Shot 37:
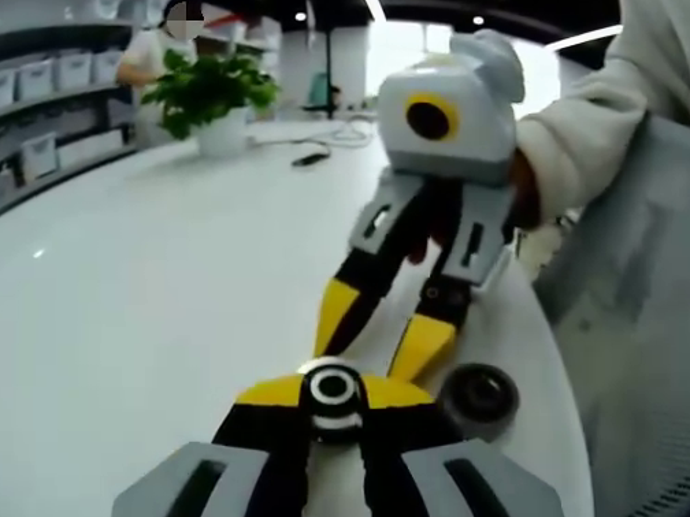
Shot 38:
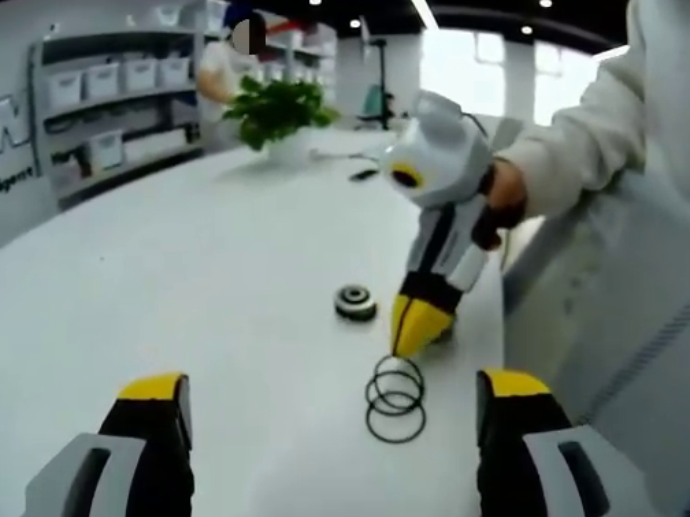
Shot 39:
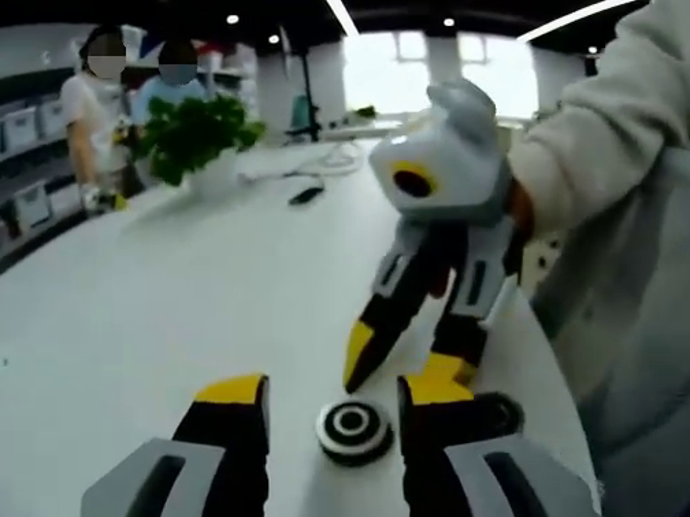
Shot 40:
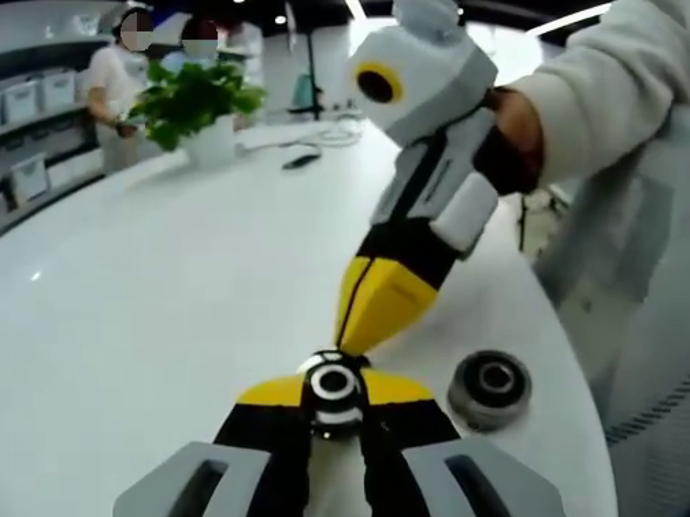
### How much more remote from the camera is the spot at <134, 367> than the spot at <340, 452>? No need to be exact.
3 centimeters.

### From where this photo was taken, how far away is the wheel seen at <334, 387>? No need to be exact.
13 centimeters from the camera.

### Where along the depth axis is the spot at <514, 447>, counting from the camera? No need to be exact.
About 10 centimeters.

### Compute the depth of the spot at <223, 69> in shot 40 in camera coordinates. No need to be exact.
It's 57 centimeters away.

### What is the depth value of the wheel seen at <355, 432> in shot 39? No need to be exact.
About 14 centimeters.

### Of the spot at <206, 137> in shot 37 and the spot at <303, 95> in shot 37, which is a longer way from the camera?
Looks like the spot at <303, 95> in shot 37.

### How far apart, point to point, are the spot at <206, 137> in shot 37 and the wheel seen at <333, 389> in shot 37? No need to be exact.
About 72 centimeters apart.

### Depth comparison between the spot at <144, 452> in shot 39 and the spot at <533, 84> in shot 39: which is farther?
The spot at <533, 84> in shot 39 lies farther out.

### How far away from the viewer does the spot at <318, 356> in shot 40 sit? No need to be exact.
Estimated at 14 centimeters.

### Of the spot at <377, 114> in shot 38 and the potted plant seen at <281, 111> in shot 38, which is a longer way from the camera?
The spot at <377, 114> in shot 38 is more distant.

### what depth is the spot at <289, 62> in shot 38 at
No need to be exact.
It's roughly 307 centimeters from the lens.

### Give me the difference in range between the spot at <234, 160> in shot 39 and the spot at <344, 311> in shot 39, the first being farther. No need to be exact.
Roughly 45 centimeters farther from the camera.

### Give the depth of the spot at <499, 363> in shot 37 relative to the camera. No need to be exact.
Its depth is about 16 centimeters.

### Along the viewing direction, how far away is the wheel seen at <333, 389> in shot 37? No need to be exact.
I'd estimate 12 centimeters.

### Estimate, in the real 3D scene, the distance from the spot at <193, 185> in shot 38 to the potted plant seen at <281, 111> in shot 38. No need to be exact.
Looks like 34 centimeters.

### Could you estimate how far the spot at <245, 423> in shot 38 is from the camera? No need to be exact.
Approximately 18 centimeters.

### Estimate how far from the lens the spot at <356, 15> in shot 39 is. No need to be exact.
I'd say 356 centimeters.

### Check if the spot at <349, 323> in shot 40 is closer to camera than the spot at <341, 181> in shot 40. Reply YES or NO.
YES

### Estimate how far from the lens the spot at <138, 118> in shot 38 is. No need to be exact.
Roughly 202 centimeters from the viewpoint.

